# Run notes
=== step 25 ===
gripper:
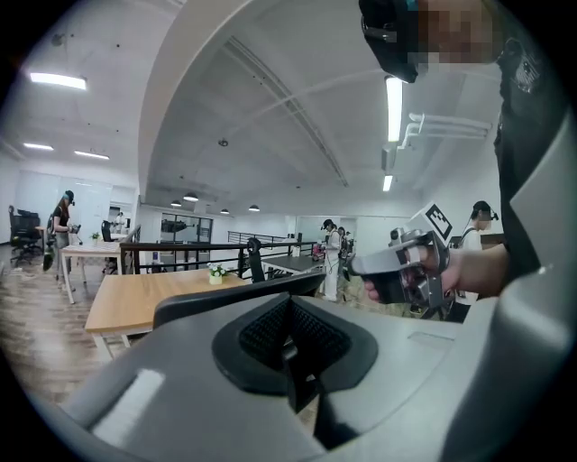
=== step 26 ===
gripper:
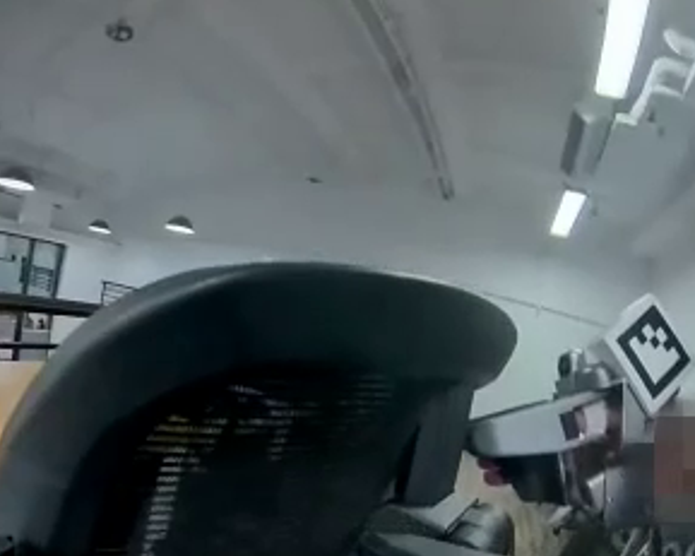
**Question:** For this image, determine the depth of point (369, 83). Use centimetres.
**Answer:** 371

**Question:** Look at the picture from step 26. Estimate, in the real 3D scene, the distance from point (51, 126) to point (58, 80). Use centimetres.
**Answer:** 132

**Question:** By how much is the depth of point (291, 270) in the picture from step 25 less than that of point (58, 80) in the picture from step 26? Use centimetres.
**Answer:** 132

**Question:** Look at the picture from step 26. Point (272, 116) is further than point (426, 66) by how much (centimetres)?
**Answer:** 132

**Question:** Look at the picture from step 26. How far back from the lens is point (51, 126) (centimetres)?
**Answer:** 416

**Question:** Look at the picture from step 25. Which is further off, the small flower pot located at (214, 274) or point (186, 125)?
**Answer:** point (186, 125)

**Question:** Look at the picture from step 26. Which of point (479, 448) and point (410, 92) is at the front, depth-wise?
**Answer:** point (479, 448)

